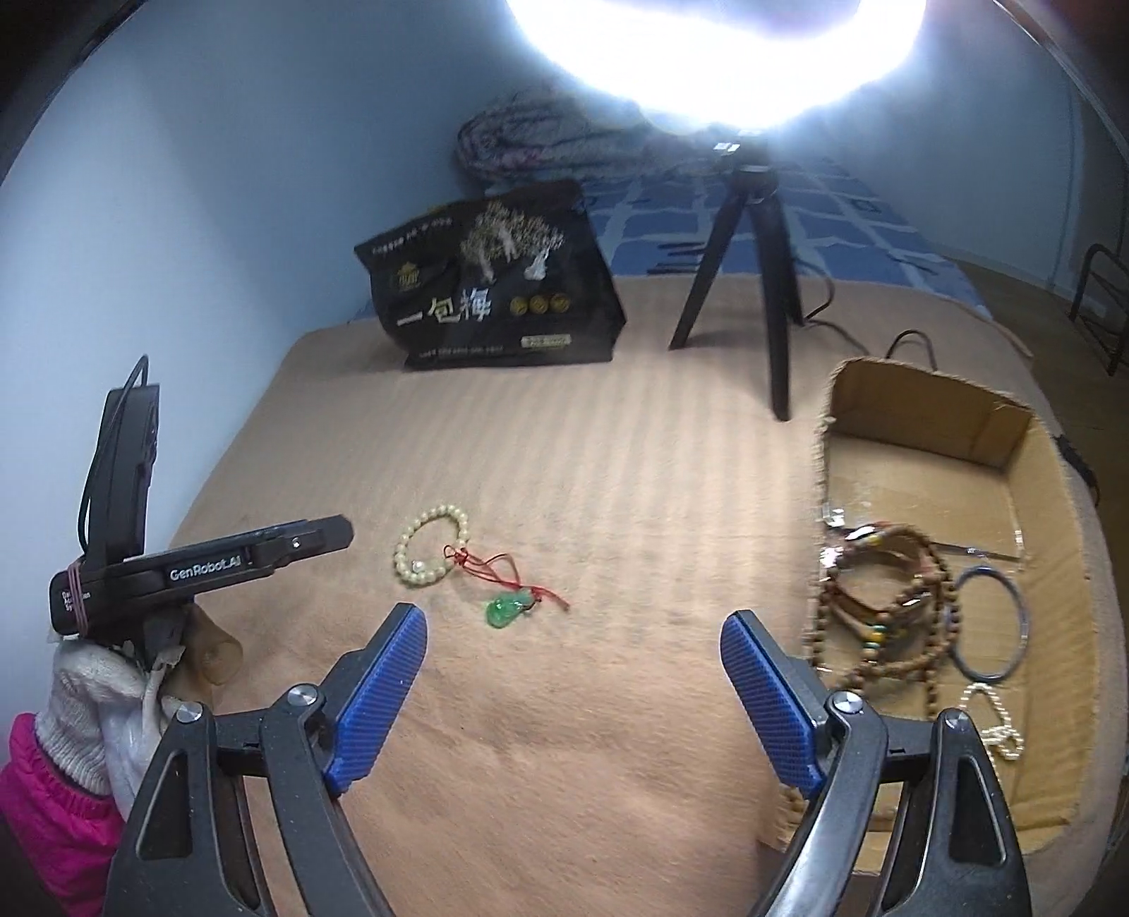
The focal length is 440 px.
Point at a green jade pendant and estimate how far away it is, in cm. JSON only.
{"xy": [507, 606], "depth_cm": 24.7}
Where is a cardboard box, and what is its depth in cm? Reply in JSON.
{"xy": [938, 453], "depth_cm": 22.0}
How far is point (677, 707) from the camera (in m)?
0.189
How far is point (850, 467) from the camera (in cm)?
23.4
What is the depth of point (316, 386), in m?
0.491
